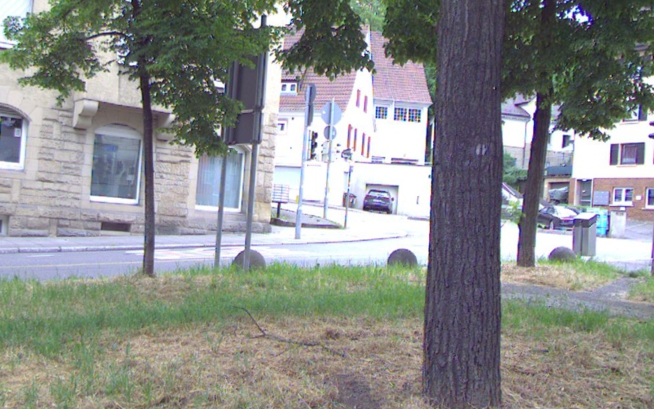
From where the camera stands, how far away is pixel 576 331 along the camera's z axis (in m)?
6.49

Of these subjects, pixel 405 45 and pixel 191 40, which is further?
pixel 191 40

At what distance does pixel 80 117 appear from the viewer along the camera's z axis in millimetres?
17335

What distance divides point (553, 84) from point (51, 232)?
1198 centimetres

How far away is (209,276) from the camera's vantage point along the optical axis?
26.0ft

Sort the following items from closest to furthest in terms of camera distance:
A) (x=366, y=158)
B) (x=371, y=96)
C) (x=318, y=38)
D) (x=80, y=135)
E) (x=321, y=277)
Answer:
1. (x=318, y=38)
2. (x=321, y=277)
3. (x=80, y=135)
4. (x=366, y=158)
5. (x=371, y=96)

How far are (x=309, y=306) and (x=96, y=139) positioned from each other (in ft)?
46.1

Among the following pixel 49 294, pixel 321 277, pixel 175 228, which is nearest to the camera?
pixel 49 294

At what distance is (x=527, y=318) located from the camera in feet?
22.1

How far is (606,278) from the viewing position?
12.1 meters

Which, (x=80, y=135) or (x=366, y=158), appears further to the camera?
(x=366, y=158)

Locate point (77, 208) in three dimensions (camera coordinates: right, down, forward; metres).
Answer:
(-6.64, 0.12, 17.58)

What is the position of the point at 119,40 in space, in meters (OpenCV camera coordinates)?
(-2.39, -1.82, 7.65)

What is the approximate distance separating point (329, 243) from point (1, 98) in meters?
9.03

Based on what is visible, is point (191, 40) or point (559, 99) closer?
point (191, 40)

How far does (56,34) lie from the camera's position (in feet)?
25.2

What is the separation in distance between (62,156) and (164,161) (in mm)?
3048

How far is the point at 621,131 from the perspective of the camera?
179 feet

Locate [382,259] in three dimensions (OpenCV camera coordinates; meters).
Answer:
(0.82, 0.84, 11.19)

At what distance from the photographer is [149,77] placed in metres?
8.35

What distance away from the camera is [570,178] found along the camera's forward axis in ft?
187

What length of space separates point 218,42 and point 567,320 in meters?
4.40

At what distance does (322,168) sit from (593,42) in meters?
36.5
